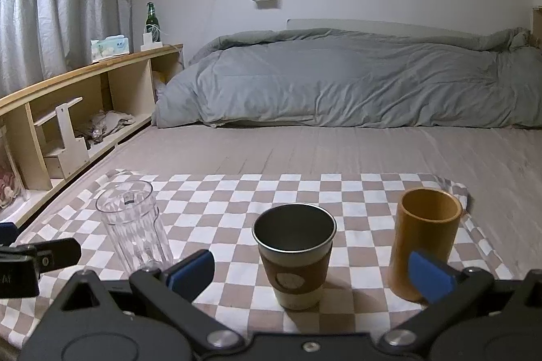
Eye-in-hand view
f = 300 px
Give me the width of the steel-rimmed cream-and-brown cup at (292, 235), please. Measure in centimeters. Around 7.0 cm across.
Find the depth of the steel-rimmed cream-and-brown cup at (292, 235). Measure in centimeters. Roughly 33.3 cm from the viewpoint.
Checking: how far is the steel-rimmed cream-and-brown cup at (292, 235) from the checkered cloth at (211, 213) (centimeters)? Roughly 22.5 cm.
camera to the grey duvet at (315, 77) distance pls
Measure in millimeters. I'd say 1139 mm.
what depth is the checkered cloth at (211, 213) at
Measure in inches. Roughly 19.6 in from the viewpoint.
